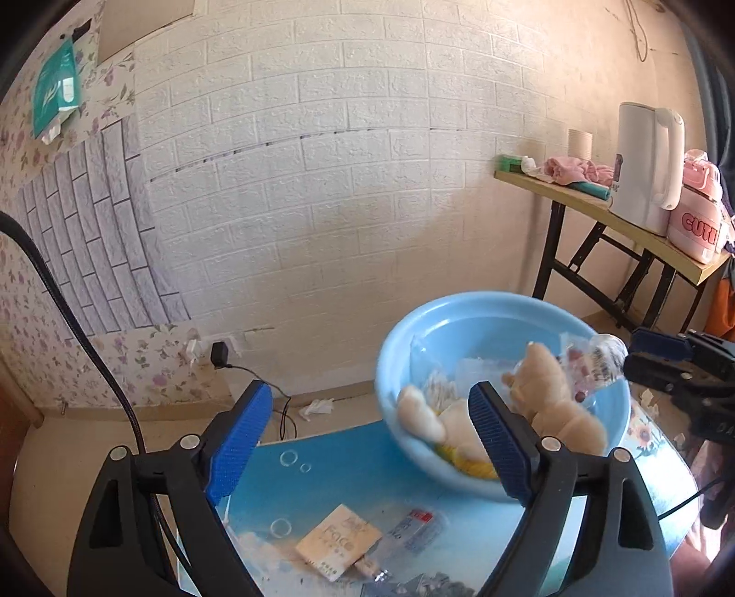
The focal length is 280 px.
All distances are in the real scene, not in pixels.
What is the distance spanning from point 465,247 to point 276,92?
0.630 metres

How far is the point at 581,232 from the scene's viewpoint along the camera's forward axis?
79.6 cm

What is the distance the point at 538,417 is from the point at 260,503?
261mm

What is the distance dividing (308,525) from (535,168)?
804 mm

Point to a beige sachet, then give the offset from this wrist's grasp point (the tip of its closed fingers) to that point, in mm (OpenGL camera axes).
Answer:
(337, 542), offset (-25, -155, -38)

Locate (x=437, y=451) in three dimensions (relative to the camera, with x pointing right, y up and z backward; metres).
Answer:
(0.049, -0.103, -0.177)

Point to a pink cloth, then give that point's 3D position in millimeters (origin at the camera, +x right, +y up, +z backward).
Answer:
[573,169], at (465, 311, -456)

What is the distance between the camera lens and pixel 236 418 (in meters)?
0.082

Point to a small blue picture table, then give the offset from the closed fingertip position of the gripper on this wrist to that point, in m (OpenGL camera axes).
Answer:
[348, 468], offset (-0.020, -0.128, -0.121)

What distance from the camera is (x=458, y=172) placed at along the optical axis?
2.069 ft

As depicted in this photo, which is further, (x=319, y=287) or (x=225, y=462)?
(x=319, y=287)

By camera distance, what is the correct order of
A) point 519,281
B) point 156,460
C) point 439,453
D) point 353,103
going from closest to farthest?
1. point 156,460
2. point 439,453
3. point 353,103
4. point 519,281

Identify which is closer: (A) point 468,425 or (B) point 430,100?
(A) point 468,425

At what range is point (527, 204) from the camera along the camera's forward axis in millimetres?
717

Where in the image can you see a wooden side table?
(610,220)

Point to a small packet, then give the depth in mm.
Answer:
(413, 528), 165 mm

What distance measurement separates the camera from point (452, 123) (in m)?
0.555

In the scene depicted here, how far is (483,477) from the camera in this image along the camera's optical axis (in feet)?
0.478

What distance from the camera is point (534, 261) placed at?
843mm

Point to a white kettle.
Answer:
(643, 160)

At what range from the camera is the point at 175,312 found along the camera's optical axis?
660 millimetres

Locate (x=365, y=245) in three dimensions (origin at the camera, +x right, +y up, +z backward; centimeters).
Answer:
(-0.8, 15.2, -69.2)

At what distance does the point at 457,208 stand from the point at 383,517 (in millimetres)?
696
